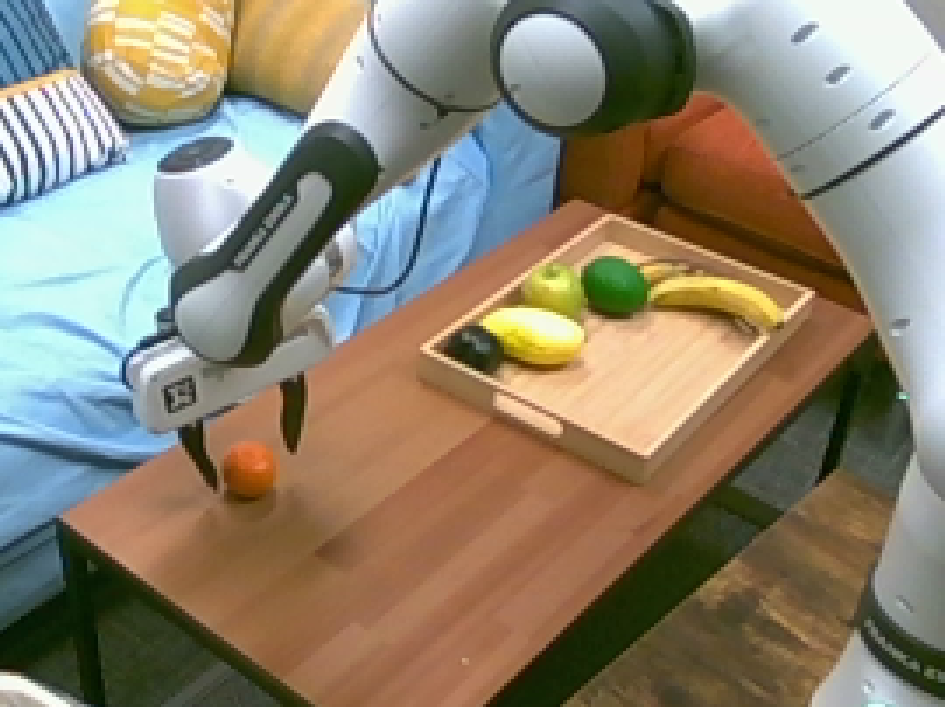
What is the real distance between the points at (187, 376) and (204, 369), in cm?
1.8
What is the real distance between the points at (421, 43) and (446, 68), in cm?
2.3
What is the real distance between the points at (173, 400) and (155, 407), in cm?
1.7
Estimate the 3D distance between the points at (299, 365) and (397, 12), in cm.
45.0
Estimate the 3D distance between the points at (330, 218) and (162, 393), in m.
0.319
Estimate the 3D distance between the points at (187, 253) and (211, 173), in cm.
7.7
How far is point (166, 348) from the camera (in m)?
1.238
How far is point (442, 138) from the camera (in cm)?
97.7
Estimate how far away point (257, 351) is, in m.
1.084
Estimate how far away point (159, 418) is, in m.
1.252
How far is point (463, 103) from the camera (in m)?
0.952
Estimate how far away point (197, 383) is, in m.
1.257
